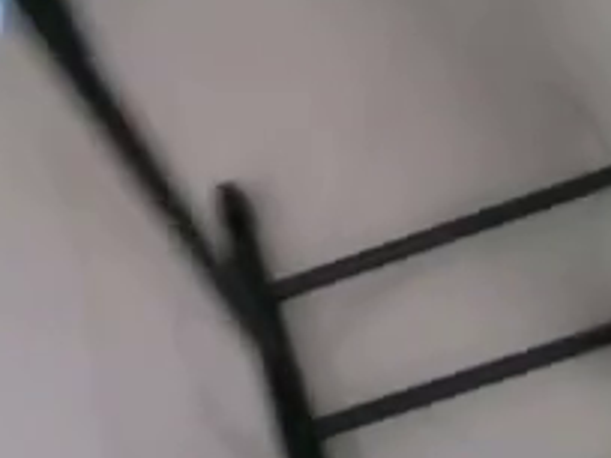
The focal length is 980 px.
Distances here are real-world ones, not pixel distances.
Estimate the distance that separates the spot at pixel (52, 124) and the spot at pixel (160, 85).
13.5cm
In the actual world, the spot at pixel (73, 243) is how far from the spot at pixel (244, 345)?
23.3cm
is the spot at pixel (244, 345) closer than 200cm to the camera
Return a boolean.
true
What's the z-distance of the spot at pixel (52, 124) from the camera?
111.5cm
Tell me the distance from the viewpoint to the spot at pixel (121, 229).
102.3cm
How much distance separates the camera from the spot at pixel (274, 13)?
112.4cm
